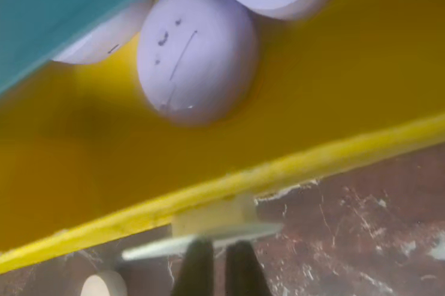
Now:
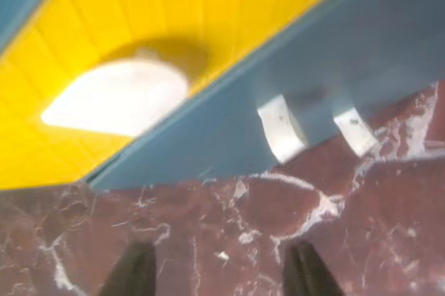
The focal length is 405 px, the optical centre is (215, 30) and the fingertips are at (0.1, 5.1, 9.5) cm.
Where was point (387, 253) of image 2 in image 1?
[358, 219]
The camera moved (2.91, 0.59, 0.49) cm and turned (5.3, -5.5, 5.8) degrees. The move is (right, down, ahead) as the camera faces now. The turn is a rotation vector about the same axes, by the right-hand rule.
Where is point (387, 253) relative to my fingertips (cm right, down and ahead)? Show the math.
In image 1: (358, 219)
Lens distortion: small
Without the rotation = (358, 219) rotated by (-5.3, 5.5, -5.8) degrees = (434, 257)
Disparity in x = 434 − 387 = 47 px
Pixels from centre = 434 − 215 = 219 px
Depth = (focal length × move right − pixels from centre × move ahead) ÷ disparity = (405 × 2.91 − 219 × 0.49) ÷ 47 = (1178.55 − 107.31) ÷ 47 = 1071.24 ÷ 47 = 22.8 cm
Right of the camera ≈ 9.8 cm
Down from the camera ≈ 11.8 cm
Offset = (right, down, depth) − fingertips = (9.8, 11.8, 22.8) − (0.1, 5.1, 9.5) = (9.7, 6.7, 13.3) cm
Between the fingers? no
